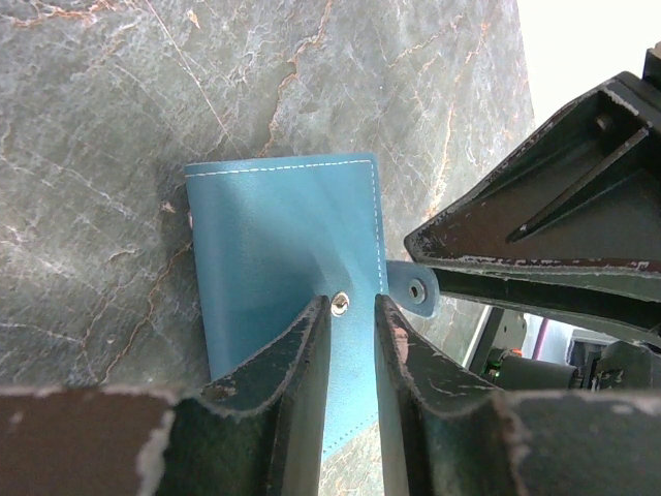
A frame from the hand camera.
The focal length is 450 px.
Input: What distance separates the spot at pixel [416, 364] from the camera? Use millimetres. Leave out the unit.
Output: 87
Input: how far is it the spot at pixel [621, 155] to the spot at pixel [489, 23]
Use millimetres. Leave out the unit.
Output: 261
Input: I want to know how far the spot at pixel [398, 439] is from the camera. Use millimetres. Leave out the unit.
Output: 83
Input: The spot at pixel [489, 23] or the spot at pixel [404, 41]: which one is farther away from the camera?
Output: spot at pixel [489, 23]
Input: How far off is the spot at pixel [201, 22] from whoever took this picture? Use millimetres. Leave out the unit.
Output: 139
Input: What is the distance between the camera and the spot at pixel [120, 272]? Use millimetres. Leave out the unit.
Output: 122
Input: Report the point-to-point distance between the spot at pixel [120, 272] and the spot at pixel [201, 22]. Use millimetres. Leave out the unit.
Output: 79
